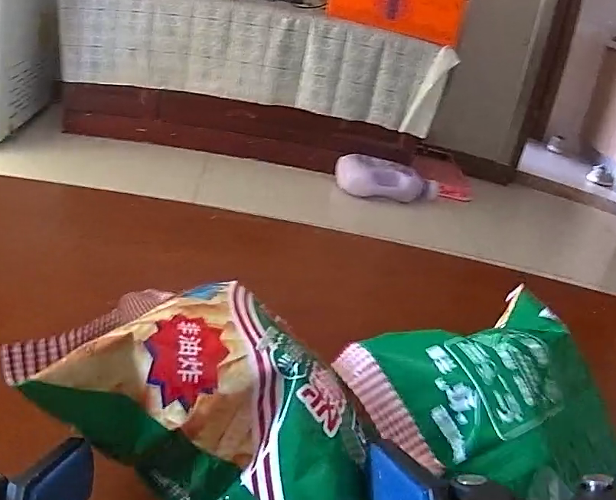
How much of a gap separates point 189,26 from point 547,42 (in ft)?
4.417

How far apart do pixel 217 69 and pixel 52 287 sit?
149.0 cm

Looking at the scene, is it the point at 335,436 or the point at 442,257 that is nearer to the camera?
the point at 335,436

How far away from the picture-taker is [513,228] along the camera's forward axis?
1830mm

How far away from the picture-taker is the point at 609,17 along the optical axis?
9.926 feet

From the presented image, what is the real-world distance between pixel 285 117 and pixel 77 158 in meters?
0.645

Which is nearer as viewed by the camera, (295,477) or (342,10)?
(295,477)

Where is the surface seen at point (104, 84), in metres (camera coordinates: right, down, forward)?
(-0.625, -0.538, 1.667)

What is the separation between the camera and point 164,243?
0.351 m

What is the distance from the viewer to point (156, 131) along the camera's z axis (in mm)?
1759

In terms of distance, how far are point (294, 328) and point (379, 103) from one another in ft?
4.980

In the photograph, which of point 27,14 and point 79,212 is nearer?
point 79,212

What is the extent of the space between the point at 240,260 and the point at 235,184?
1284 millimetres

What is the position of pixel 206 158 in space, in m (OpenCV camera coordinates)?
(-0.313, -0.290, 1.752)

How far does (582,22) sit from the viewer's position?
3.059 meters

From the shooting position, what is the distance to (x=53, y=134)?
1718 mm

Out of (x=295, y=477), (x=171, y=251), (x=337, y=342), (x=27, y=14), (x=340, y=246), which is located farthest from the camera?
(x=27, y=14)

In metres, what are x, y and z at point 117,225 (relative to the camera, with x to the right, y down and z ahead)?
(-0.123, -0.017, 0.357)

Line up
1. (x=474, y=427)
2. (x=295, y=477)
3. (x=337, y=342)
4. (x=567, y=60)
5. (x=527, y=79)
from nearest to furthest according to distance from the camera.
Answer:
(x=295, y=477), (x=474, y=427), (x=337, y=342), (x=527, y=79), (x=567, y=60)

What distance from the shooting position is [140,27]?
5.164 ft

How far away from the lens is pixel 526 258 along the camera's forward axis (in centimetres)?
164.8

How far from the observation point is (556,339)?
189 millimetres

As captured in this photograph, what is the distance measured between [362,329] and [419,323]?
0.041m
